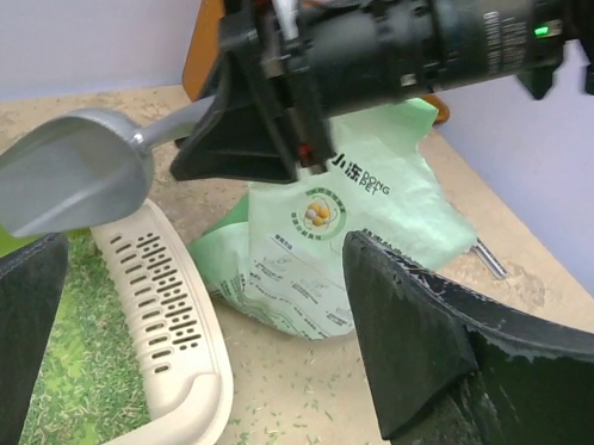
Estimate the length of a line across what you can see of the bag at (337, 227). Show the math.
Physical size ≈ 23.8 cm
Edge pixels: (230, 303), (427, 165)
Size in pixels = sqrt((427 - 230)^2 + (303 - 165)^2) = 241 px
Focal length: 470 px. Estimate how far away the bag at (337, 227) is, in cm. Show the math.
Depth = focal length * physical size / size in pixels = 470 * 23.8 / 241 = 46.4 cm
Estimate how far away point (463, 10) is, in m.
0.191
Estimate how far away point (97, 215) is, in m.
0.321
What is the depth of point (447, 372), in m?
0.080
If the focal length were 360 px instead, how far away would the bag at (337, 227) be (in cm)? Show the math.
Depth = focal length * physical size / size in pixels = 360 * 23.8 / 241 = 35.6 cm
